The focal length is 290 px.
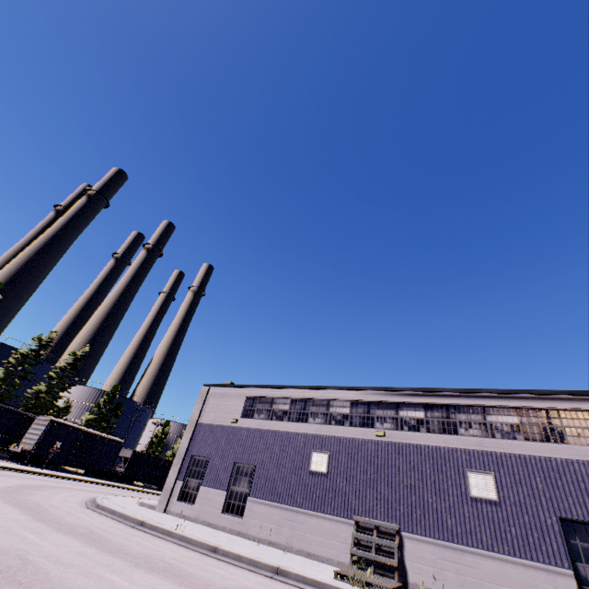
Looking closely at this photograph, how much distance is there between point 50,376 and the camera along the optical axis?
44.5 metres

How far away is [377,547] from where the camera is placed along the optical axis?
41.0ft

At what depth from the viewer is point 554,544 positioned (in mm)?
10477

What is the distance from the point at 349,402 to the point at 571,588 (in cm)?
1002

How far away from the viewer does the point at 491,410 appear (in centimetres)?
1375

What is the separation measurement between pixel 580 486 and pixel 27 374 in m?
55.1

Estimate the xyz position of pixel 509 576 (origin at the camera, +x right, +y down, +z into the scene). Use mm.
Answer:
(7645, 10035, 10477)

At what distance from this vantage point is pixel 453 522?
1195 cm

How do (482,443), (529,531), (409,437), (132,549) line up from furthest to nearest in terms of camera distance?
(409,437)
(482,443)
(529,531)
(132,549)

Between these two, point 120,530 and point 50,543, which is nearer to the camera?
point 50,543

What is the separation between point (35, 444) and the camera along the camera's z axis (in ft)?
110

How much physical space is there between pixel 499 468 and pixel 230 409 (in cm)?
1504

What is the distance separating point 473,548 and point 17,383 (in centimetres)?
5276

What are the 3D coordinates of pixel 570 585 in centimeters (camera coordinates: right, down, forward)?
(918, 970, 980)

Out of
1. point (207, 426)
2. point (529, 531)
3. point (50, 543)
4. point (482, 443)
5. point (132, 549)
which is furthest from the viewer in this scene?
point (207, 426)

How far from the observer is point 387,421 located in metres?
15.4

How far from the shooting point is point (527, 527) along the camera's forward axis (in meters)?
11.0

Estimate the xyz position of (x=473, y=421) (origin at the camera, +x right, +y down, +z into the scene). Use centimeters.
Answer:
(840, 594, 1383)

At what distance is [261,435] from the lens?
58.6ft

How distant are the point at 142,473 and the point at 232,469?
37.1 m

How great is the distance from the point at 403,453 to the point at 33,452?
1600 inches

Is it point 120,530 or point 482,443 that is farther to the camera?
point 482,443
